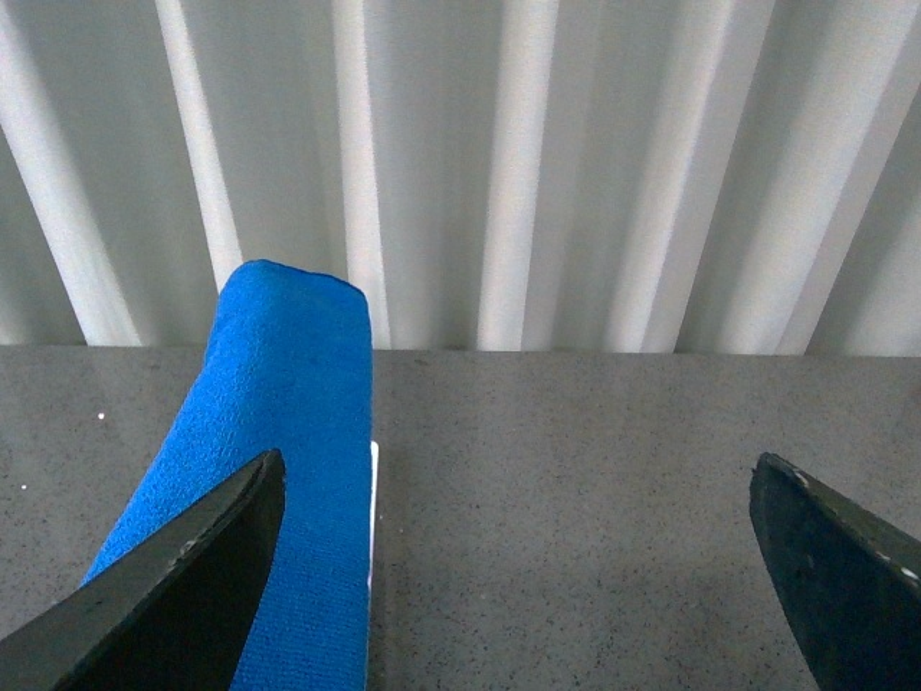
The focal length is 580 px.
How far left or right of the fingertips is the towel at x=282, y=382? 4.5 inches to the left.
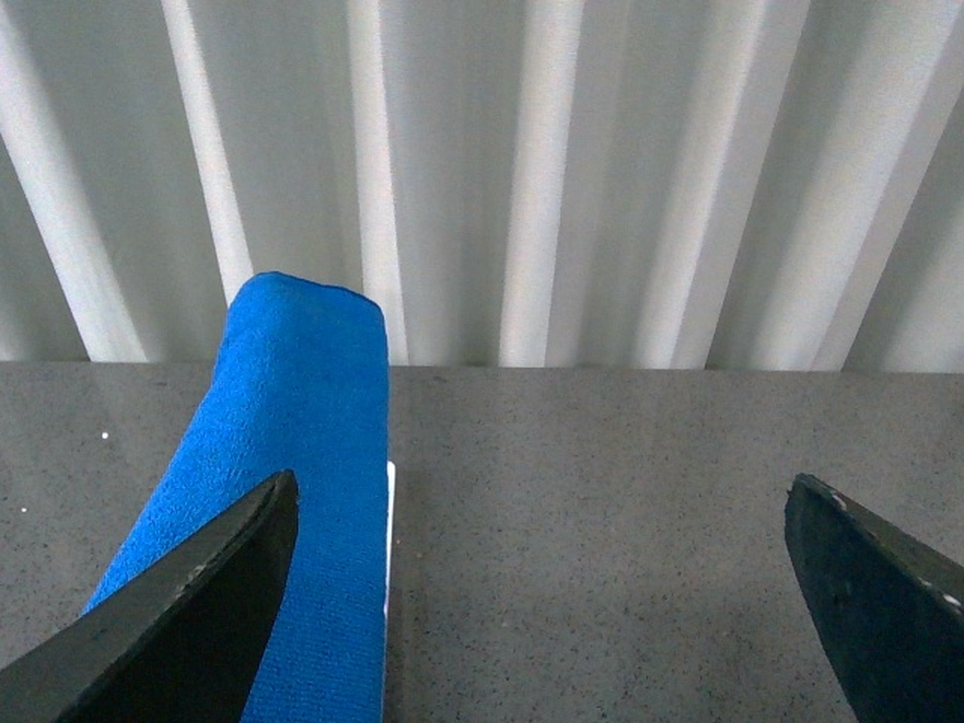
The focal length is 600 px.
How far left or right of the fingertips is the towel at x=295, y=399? 4.2 inches to the left.
